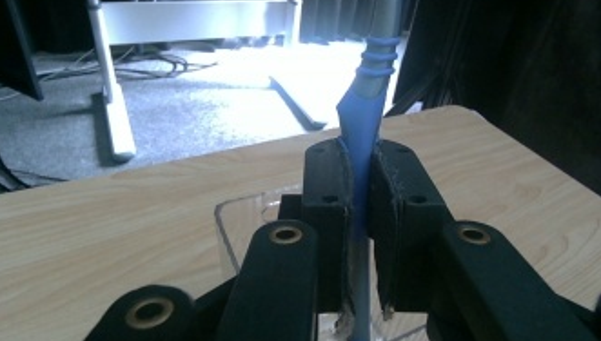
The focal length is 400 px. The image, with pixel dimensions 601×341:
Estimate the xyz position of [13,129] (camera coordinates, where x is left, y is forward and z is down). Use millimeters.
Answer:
(1025, 1449, -147)

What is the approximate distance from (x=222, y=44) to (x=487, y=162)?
6.442 ft

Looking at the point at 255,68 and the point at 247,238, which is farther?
the point at 255,68

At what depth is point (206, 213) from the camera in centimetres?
36.1

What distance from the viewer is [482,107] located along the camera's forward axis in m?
1.489

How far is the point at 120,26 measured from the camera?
4.783 ft

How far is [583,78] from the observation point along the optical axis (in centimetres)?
112.6

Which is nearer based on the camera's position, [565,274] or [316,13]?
[565,274]

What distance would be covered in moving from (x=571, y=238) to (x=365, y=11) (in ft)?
7.729

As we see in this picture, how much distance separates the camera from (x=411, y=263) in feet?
0.259

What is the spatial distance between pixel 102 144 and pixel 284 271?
5.047 ft

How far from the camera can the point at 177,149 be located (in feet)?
4.717

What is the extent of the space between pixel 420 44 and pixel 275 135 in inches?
25.90

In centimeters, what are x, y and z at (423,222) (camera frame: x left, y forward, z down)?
(-2.4, 7.6, 1.0)

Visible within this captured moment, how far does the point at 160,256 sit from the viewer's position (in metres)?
0.320

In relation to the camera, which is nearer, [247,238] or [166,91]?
[247,238]

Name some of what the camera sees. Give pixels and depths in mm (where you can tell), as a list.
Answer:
- clear box (229, 224)
- blue handle (365, 116): 94 mm

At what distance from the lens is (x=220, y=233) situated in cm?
19.8
